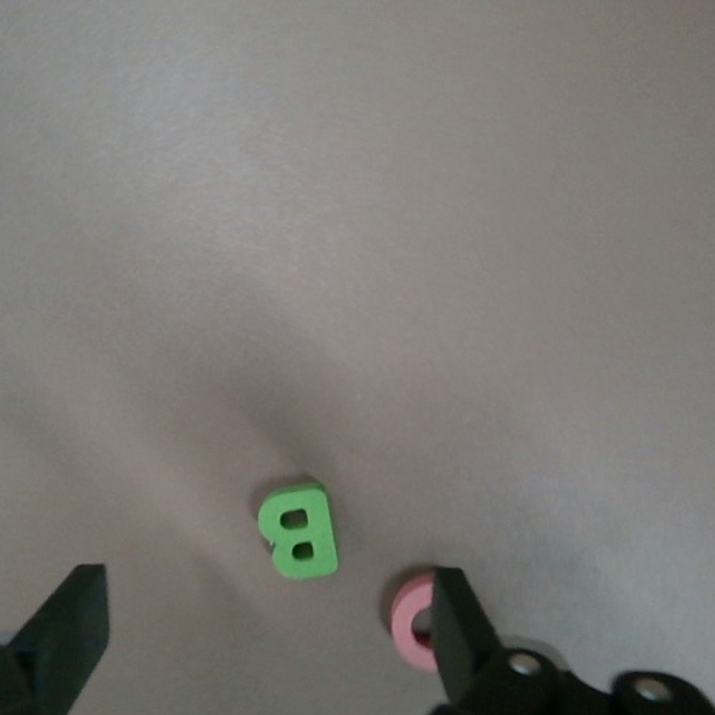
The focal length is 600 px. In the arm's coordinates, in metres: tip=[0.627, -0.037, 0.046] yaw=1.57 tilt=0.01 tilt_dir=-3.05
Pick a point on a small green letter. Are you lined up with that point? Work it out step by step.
Small green letter: at (293, 519)
Going straight down, the gripper lands at: (277, 546)
Error right in the picture ≈ 0.006 m
Error up in the picture ≈ 0.009 m
Picture right, in the arm's axes = (cos(yaw), sin(yaw)) = (cos(1.57), sin(1.57)) = (0.001, 1.000)
Picture up, in the arm's axes = (-sin(yaw), cos(yaw)) = (-1.000, 0.001)
Move = error right × picture right + error up × picture up = 0.006 × (0.001, 1.000) + 0.009 × (-1.000, 0.001) = (-0.009, 0.006) m
New position = tip + move = (0.627, -0.037) + (-0.009, 0.006) = (0.618, -0.031) m
Distance to move = √((-0.009)² + 0.006²) = 0.011 m
Lined up (within 0.02 m)? 0.011 < 0.02, so yes
